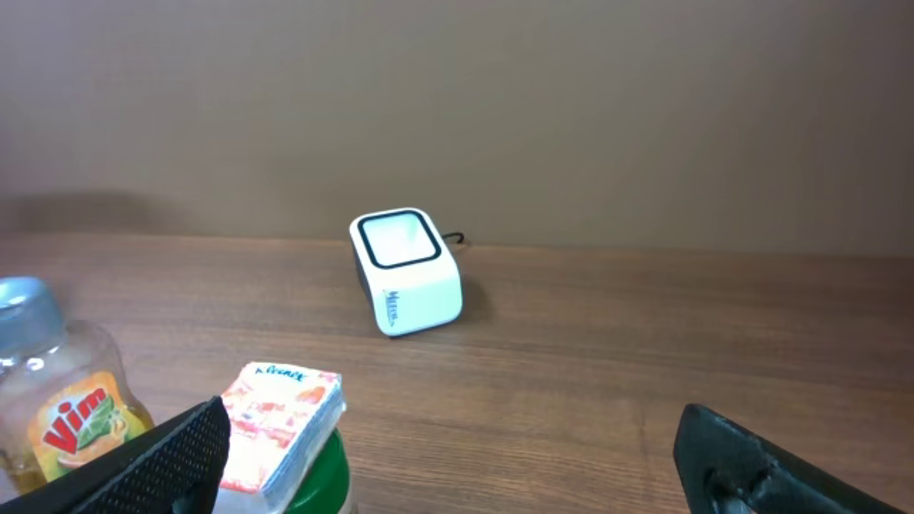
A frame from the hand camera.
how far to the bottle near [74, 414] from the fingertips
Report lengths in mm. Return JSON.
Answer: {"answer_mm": 242}
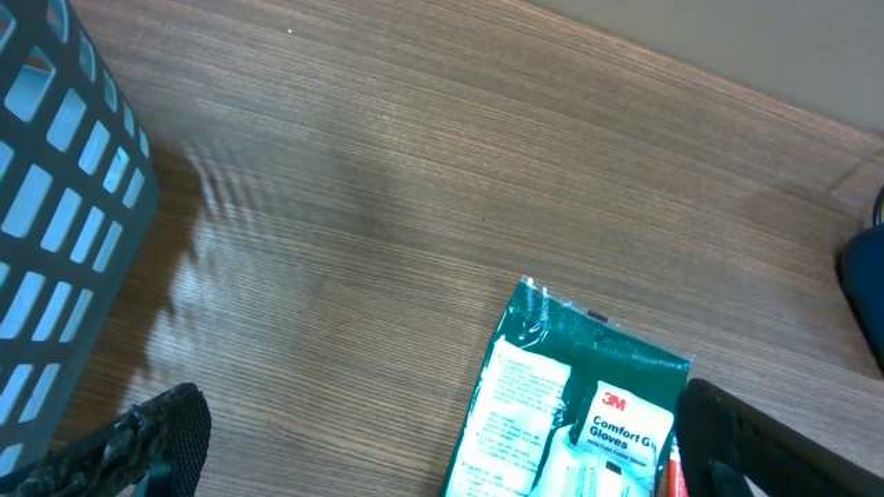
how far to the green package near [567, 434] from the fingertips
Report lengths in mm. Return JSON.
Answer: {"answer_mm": 218}
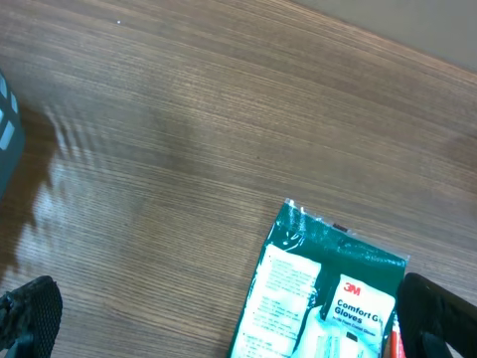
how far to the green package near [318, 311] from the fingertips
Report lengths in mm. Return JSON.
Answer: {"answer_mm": 218}
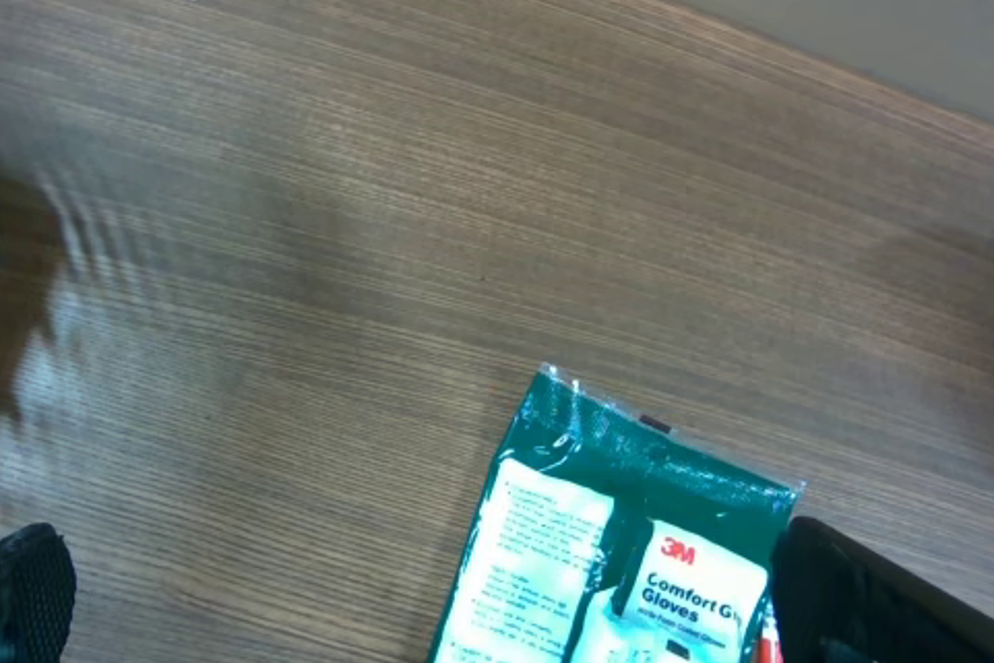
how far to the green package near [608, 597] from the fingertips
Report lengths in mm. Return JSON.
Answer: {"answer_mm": 218}
